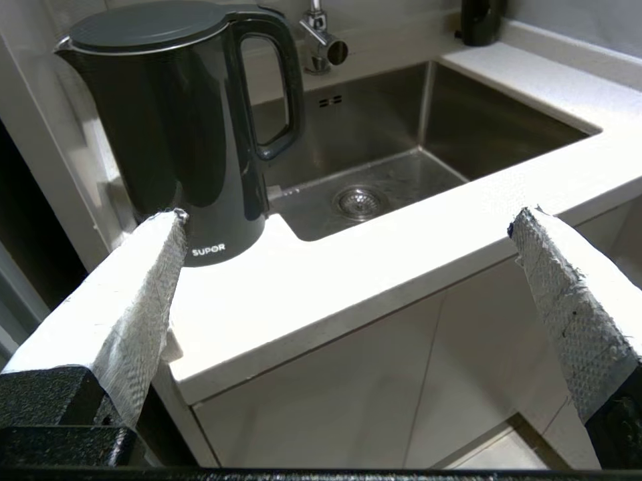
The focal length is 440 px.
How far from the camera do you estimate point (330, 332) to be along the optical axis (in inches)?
16.47

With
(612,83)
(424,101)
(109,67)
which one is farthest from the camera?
(424,101)

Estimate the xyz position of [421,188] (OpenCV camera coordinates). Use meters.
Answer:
(0.216, -0.111, 0.937)

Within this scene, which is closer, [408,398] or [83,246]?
[83,246]

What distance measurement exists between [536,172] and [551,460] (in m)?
0.873

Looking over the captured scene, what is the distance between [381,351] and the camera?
520mm

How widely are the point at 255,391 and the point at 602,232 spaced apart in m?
0.565

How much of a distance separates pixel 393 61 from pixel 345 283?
613 mm

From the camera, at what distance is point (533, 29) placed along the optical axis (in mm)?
863

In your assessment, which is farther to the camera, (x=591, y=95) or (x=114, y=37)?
(x=591, y=95)

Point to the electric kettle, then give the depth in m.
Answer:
(184,126), 0.353 m

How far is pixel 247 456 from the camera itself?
0.514 metres

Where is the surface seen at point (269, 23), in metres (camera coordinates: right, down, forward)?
(-0.045, -0.188, 0.373)

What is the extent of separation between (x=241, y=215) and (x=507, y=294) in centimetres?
40.3

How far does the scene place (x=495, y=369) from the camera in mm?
782

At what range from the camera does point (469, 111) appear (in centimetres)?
87.0

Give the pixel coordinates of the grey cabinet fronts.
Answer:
(351, 374)

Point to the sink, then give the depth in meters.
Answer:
(378, 161), 0.995 meters

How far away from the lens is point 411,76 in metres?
0.903

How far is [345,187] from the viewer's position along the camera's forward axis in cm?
93.8
